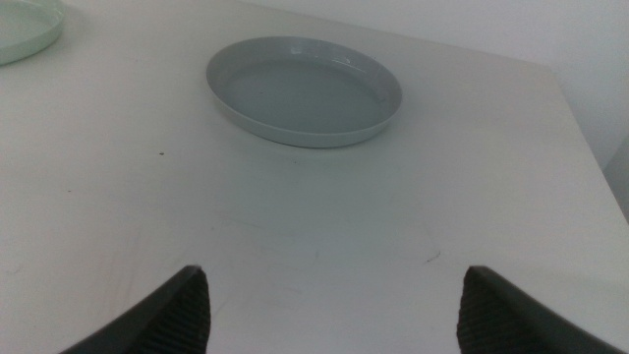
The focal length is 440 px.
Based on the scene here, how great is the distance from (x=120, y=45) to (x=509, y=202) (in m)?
0.404

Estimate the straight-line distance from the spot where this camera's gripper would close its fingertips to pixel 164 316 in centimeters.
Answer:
4.8

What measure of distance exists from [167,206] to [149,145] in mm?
71

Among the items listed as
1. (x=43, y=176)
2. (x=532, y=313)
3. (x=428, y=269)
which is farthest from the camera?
(x=43, y=176)

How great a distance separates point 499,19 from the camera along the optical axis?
1.829 ft

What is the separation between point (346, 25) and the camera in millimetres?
596

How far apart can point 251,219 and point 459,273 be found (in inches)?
5.44

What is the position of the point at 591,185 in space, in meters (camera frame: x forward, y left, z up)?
(0.376, -0.239, -0.005)

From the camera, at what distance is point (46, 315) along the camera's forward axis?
0.225m

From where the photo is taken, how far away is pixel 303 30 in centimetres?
56.0

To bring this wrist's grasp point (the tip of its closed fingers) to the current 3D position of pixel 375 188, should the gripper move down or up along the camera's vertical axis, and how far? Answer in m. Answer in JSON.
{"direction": "up", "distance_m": 0.025}

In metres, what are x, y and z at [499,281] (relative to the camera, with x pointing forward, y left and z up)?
(0.105, -0.045, -0.024)

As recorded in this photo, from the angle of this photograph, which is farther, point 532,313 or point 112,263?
point 112,263

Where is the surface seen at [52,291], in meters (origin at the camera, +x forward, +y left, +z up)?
(0.235, 0.135, -0.059)

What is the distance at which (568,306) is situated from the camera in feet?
0.890

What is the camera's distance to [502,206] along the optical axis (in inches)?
13.34

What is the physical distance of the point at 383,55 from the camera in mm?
534

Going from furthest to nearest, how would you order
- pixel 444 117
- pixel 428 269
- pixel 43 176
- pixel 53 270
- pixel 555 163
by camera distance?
pixel 444 117 > pixel 555 163 > pixel 43 176 > pixel 428 269 > pixel 53 270

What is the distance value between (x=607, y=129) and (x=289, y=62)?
17.80 inches

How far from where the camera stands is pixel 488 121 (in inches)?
17.40

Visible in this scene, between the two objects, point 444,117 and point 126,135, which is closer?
point 126,135

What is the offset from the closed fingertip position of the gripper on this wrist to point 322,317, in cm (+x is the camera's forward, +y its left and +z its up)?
(12.5, -0.1, -4.4)

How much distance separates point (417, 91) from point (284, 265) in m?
0.283

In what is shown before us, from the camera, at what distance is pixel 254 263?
0.267 m

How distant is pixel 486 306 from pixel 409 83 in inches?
16.19

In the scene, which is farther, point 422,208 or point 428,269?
point 422,208

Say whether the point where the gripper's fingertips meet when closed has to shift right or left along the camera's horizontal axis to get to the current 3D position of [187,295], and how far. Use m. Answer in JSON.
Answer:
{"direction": "left", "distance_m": 0.034}
